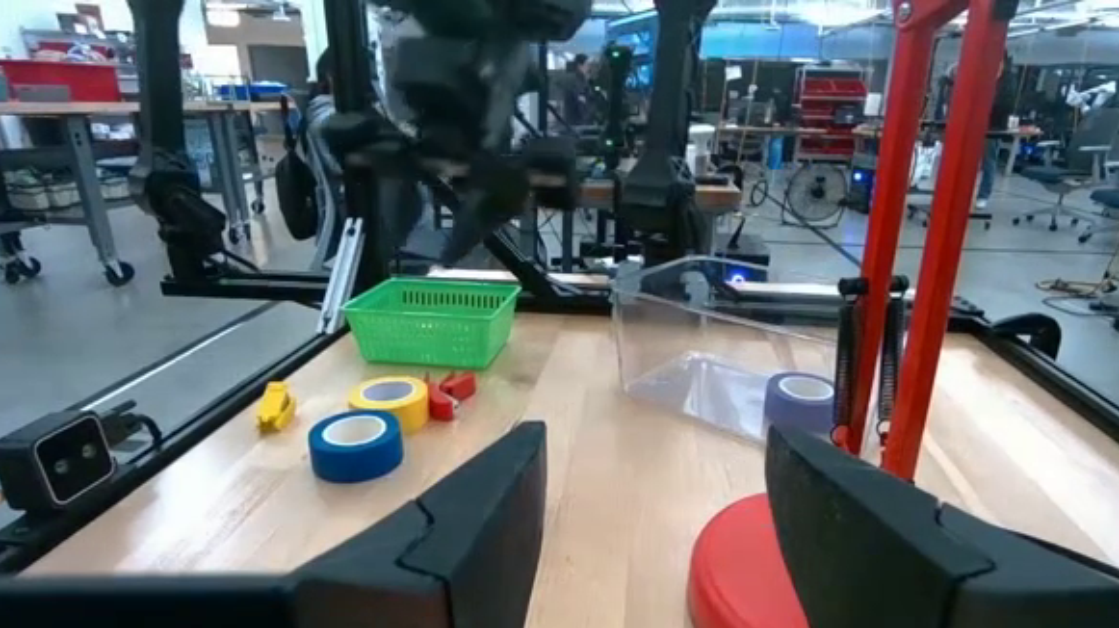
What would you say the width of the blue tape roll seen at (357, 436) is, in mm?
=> I'd say 58 millimeters.
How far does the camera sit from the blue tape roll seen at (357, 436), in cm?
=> 43.6 centimeters, roughly.
